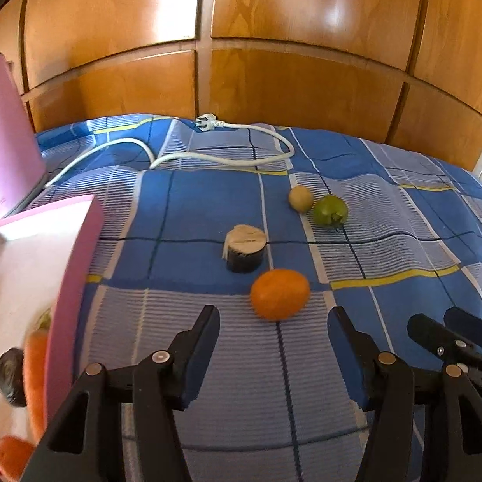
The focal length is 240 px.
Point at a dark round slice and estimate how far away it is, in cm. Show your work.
Position in the image: (245, 242)
Endpoints: (238, 272), (249, 225)
Apparent span = sqrt((249 - 238)**2 + (272 - 225)**2) = 48 px
Real span ~ 3.7 cm
Depth = focal length * real span / apparent span = 240 * 3.7 / 48 = 18.5 cm
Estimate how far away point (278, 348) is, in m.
0.140
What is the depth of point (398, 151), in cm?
40.3
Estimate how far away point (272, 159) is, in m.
0.258
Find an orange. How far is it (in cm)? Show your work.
Position in the image: (279, 293)
Endpoints: (251, 305), (308, 282)
Apparent span = sqrt((308 - 251)**2 + (305 - 282)**2) = 61 px
Real span ~ 3.8 cm
Depth = focal length * real span / apparent span = 240 * 3.8 / 61 = 15.0 cm
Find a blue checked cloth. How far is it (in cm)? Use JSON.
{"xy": [429, 242], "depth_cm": 23.0}
